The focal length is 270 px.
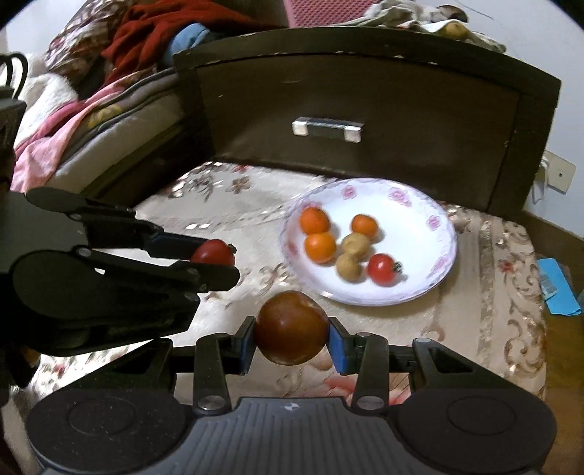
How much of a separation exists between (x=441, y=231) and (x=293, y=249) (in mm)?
157

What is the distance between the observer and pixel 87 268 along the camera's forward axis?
8.3 centimetres

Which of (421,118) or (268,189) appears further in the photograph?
(268,189)

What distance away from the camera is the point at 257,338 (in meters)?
0.124

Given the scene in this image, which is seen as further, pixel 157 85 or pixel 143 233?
pixel 157 85

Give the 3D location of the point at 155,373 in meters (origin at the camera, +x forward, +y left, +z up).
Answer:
(0.064, 0.039, -0.032)

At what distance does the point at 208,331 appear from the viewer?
0.244m

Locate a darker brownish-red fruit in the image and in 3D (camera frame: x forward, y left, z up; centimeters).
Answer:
(290, 328), at (11.7, 0.1, -3.1)

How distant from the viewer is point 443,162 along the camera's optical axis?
0.912 feet

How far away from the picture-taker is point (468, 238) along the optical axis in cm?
27.3

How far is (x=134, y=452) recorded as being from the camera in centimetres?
3.5

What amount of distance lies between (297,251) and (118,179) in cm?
33.2

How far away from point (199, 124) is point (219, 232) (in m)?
0.233

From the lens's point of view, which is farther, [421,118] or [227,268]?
[421,118]

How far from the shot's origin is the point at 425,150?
280 mm

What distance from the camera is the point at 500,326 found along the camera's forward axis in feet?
0.638

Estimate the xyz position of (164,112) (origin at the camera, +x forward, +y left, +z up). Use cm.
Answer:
(39.4, 23.1, 26.0)

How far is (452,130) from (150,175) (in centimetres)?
47.2
